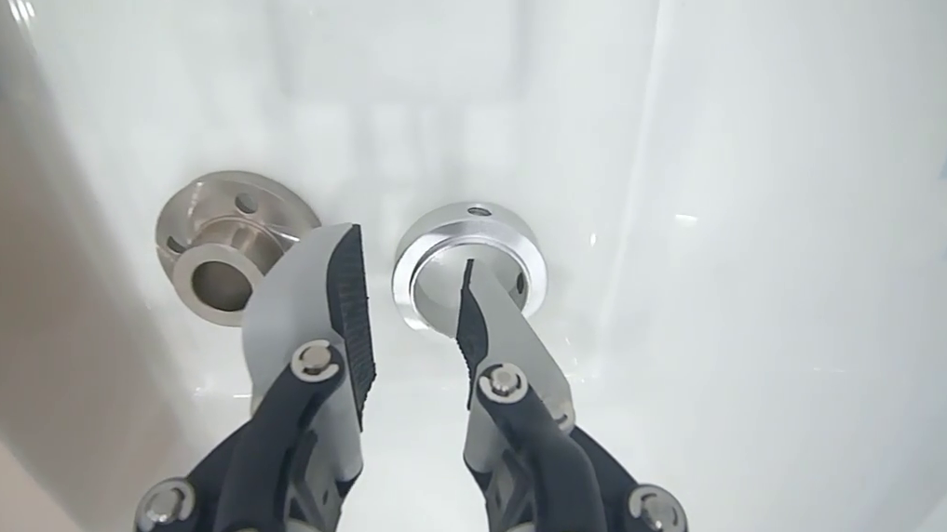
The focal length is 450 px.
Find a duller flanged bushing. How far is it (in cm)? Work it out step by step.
Position in the image: (226, 245)
Opposite edges: (178, 295), (270, 178)
Apparent size = √((270 − 178)² + (295 − 178)²) = 149 px
Actual size ≈ 4.5 cm
Depth = focal length × actual size / apparent size = 450 × 4.5 / 149 = 13.6 cm
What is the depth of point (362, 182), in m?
0.14
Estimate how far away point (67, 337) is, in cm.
13.6
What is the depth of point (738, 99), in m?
0.12
